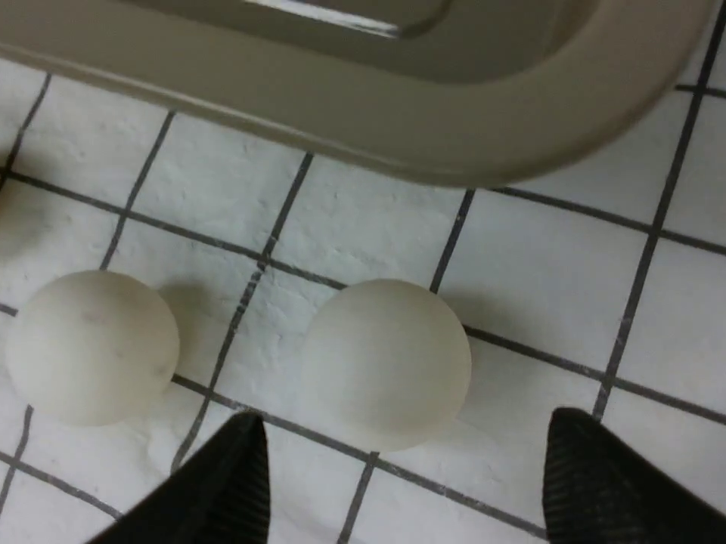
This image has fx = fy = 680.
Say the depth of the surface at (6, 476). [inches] 8 inches
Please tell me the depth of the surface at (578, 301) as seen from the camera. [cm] 17 centimeters
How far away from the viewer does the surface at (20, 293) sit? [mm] 214 millimeters
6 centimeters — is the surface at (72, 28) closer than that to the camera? No
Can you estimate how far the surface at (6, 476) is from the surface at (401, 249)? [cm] 13 centimeters
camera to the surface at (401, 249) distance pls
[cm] 18 centimeters
